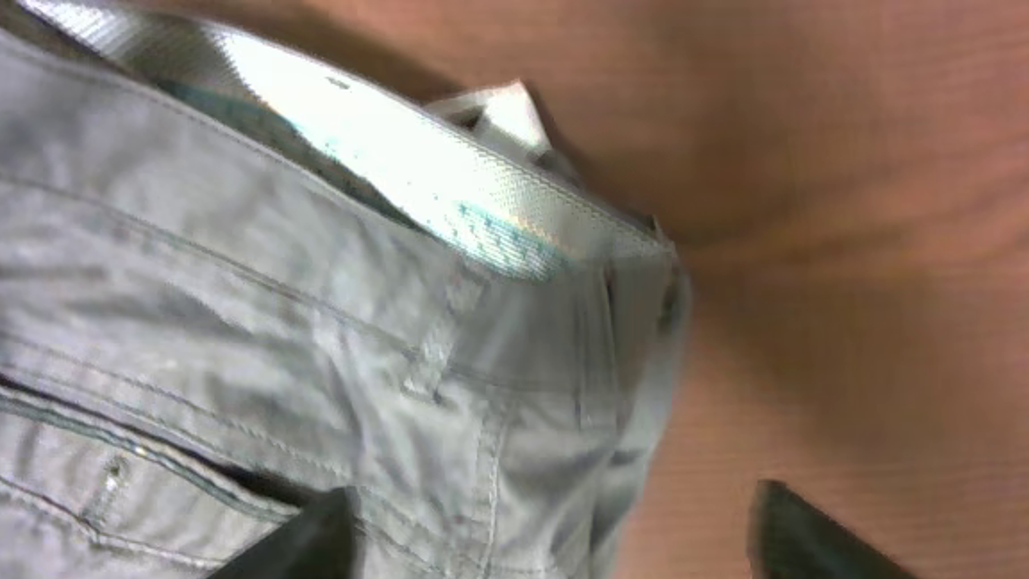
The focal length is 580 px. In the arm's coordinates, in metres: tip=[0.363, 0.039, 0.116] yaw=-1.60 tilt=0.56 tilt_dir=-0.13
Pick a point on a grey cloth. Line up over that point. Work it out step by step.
Grey cloth: at (245, 331)
Where the gripper would land: (533, 453)
Gap right in the image ≈ -0.108 m
Gap up in the image ≈ 0.045 m
Image right, in the arm's axes = (cos(yaw), sin(yaw)) = (cos(-1.60), sin(-1.60)) = (-0.029, -1.000)
Image up, in the arm's axes = (-sin(yaw), cos(yaw)) = (1.000, -0.029)
Move = gap right × image right + gap up × image up = -0.108 × (-0.029, -1.000) + 0.045 × (1.000, -0.029) = (0.048, 0.107) m
New position = tip + move = (0.363, 0.039) + (0.048, 0.107) = (0.411, 0.146) m
Length of the move = √(0.048² + 0.107²) = 0.117 m
Lined up before moving (within 0.02 m)? 0.117 ≥ 0.02, so no
